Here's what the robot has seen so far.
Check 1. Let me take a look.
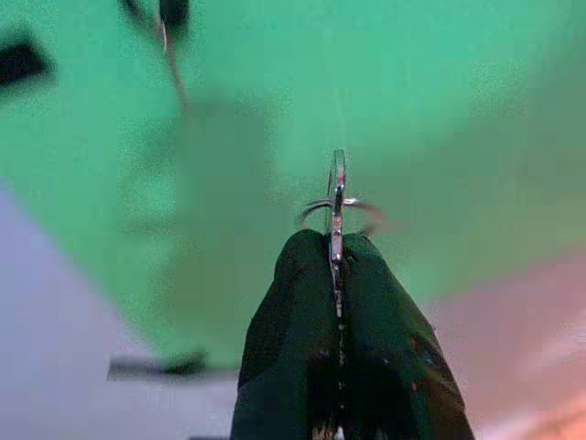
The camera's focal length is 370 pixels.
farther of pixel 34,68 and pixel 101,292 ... pixel 101,292
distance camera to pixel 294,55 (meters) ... 0.163
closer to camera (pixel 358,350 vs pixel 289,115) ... pixel 358,350
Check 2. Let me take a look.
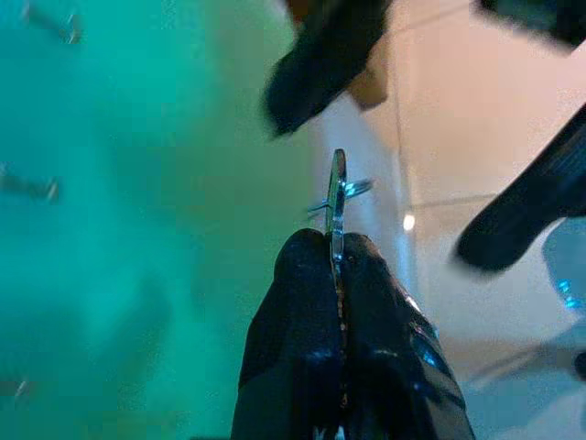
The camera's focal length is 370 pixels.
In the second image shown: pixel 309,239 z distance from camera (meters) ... 0.086
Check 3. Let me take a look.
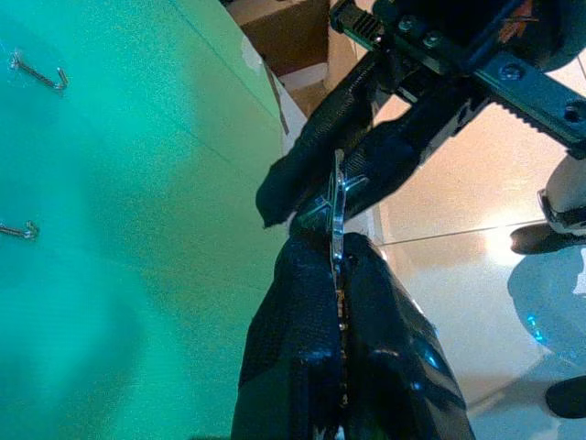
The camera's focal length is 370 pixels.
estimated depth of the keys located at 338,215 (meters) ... 0.083
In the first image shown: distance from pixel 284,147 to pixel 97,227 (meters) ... 0.105
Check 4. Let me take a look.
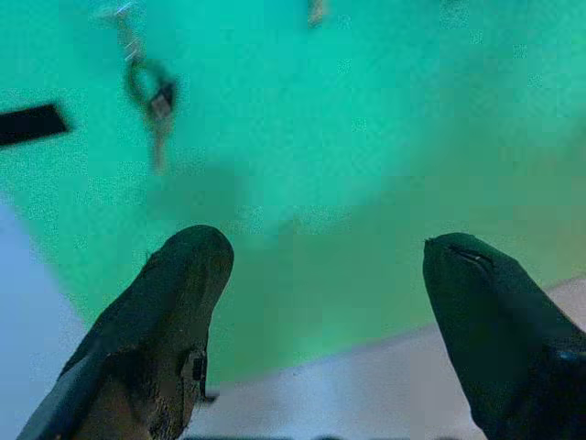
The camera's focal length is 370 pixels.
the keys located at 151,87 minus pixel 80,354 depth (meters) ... 0.132
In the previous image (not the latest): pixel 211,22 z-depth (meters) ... 0.408
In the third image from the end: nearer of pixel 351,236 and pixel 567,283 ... pixel 351,236
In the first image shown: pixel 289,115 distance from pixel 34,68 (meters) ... 0.104
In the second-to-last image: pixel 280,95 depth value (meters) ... 0.553
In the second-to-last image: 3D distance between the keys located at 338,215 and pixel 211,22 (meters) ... 0.405
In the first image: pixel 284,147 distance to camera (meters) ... 0.190
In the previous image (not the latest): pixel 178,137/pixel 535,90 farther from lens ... pixel 178,137
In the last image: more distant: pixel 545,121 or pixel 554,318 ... pixel 545,121
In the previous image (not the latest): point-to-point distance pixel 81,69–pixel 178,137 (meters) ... 0.089
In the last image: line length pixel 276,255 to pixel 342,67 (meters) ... 0.135
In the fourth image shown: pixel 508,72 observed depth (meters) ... 0.249
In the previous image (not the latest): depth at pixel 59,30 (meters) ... 0.232
